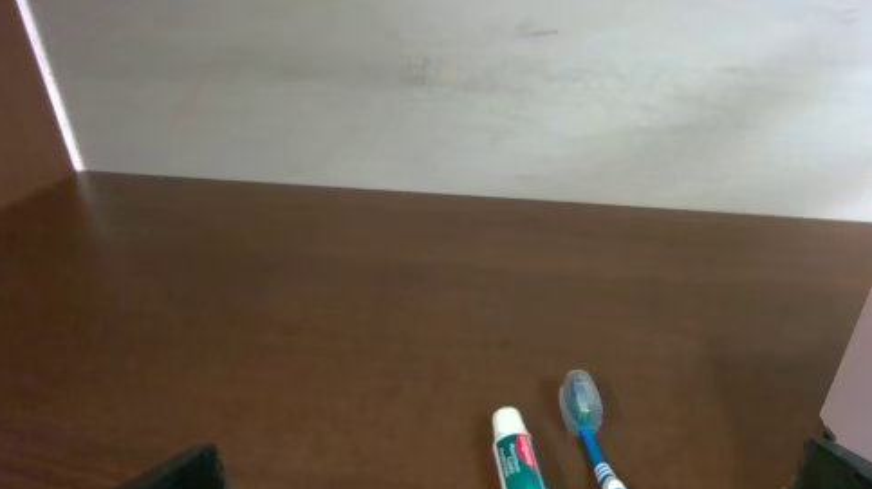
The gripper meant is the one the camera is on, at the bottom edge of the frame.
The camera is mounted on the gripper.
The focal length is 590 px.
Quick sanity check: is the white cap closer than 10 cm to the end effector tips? No.
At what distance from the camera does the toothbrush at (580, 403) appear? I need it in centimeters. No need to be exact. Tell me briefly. About 33 cm.
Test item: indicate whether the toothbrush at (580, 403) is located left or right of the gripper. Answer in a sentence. The answer is right.
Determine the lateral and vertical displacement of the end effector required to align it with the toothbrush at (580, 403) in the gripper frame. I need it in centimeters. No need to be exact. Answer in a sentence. You'd move 4 cm right and 14 cm down.
